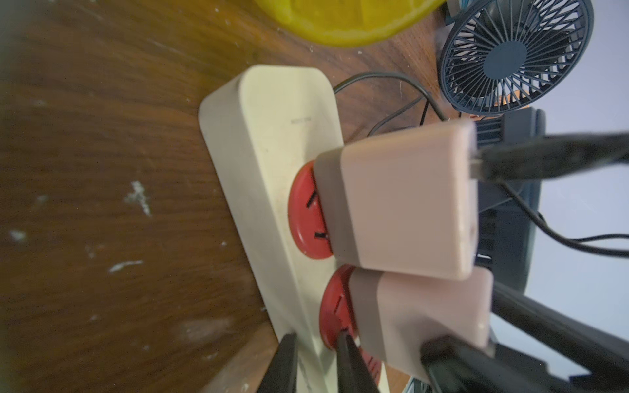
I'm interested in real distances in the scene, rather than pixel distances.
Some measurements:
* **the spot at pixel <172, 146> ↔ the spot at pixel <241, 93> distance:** 3.0 centimetres.
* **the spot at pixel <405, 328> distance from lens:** 9.0 centimetres.
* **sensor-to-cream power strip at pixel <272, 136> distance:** 7.5 centimetres.
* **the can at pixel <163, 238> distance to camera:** Not visible.
